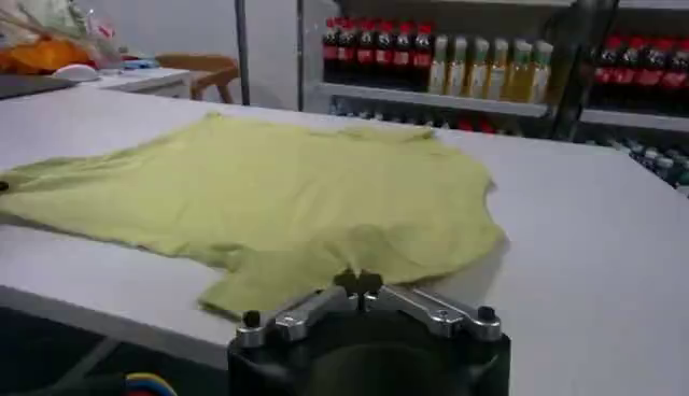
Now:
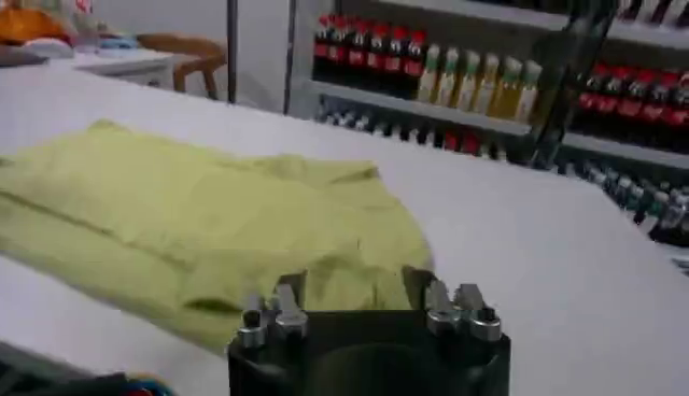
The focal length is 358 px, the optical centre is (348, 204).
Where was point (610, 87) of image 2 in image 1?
[627, 58]
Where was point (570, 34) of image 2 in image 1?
[579, 10]
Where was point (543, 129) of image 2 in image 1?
[559, 108]
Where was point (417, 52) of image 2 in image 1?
[425, 44]
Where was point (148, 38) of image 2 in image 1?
[164, 58]
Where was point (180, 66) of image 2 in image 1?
[196, 81]
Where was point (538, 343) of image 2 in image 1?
[573, 291]
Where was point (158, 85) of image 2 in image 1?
[182, 97]
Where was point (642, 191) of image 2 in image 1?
[671, 161]
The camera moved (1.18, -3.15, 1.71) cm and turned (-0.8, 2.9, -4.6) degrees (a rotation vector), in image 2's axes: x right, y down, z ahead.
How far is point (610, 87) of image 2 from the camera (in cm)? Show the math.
Same point in image 1: (627, 58)
Lens distortion: small
With the camera's turn undone = (627, 58) rotated by (0.8, -2.9, 4.6) degrees = (611, 79)
Disparity in y = 79 - 87 = -8 px, too small to triangulate
Estimated depth: about 122.0 cm
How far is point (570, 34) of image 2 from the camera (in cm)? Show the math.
Same point in image 1: (579, 10)
Lens distortion: small
With the camera's turn undone = (579, 10) rotated by (0.8, -2.9, 4.6) degrees = (570, 28)
Disparity in y = 28 - 34 = -6 px, too small to triangulate
Estimated depth: about 114.0 cm
